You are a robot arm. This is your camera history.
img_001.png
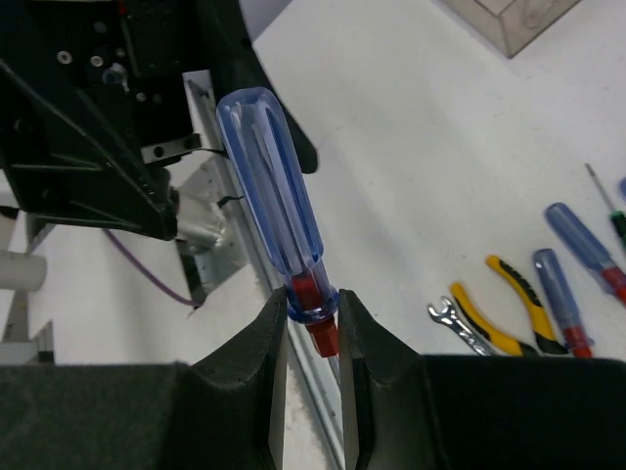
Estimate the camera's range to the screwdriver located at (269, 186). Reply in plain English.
From the viewpoint of this photo, the screwdriver located at (269, 186) is 4.5in away.
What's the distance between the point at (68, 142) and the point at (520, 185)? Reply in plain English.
distance from the point at (68, 142) to the point at (520, 185) is roughly 13.6in
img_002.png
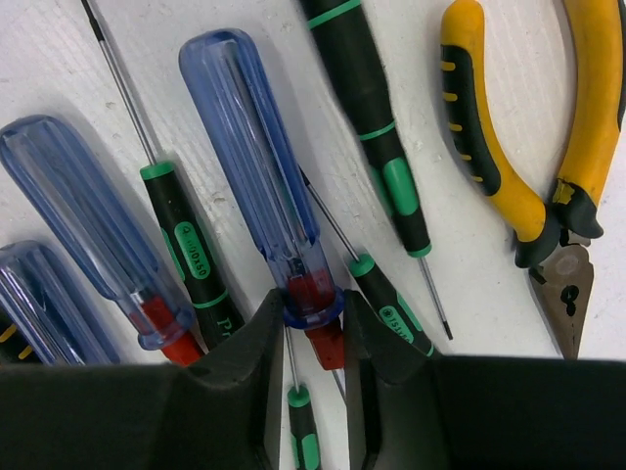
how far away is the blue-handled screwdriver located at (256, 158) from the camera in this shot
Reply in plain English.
The blue-handled screwdriver located at (256, 158) appears at a camera distance of 4.3in.
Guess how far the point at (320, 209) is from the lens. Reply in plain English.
The estimated depth of the point at (320, 209) from the camera is 5.4in.
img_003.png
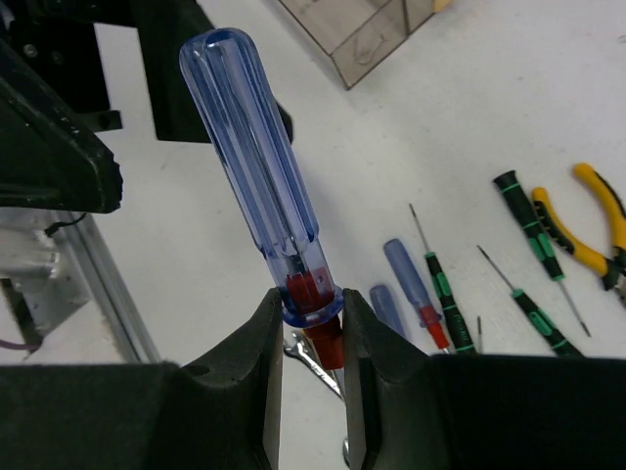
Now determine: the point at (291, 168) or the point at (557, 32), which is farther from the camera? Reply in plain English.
Ranking the point at (291, 168) and the point at (557, 32) by depth, the farther comes out as the point at (557, 32).
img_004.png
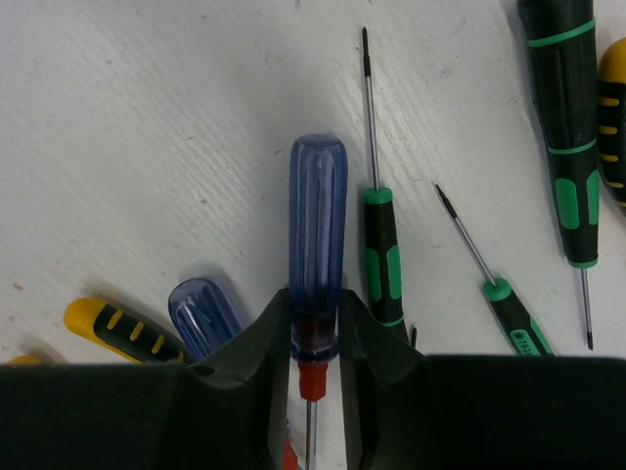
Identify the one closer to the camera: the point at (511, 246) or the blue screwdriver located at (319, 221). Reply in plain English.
Between the point at (511, 246) and the blue screwdriver located at (319, 221), the lens is nearest to the blue screwdriver located at (319, 221).
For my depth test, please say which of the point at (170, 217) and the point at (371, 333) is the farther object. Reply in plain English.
Ranking the point at (170, 217) and the point at (371, 333) by depth, the farther comes out as the point at (170, 217).
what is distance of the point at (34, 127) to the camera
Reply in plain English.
From the lens, the point at (34, 127) is about 4.7in away.
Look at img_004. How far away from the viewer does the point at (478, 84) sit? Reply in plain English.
Looking through the camera, the point at (478, 84) is about 4.8in away.
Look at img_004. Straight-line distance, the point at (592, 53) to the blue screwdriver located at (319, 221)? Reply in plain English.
The Euclidean distance from the point at (592, 53) to the blue screwdriver located at (319, 221) measures 3.6in.
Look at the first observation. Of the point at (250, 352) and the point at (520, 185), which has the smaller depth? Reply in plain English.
Of the point at (250, 352) and the point at (520, 185), the shallower in depth is the point at (250, 352).
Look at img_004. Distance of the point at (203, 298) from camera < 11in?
Yes
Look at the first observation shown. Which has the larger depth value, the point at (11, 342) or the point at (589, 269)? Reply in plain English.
Looking at the point at (11, 342) and the point at (589, 269), the one further back is the point at (11, 342).
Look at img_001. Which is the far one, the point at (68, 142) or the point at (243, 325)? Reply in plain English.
Between the point at (243, 325) and the point at (68, 142), the one that lies farther from the camera is the point at (243, 325).
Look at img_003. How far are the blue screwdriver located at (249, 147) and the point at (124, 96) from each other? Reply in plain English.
The real-world distance between the blue screwdriver located at (249, 147) and the point at (124, 96) is approximately 18.0in.
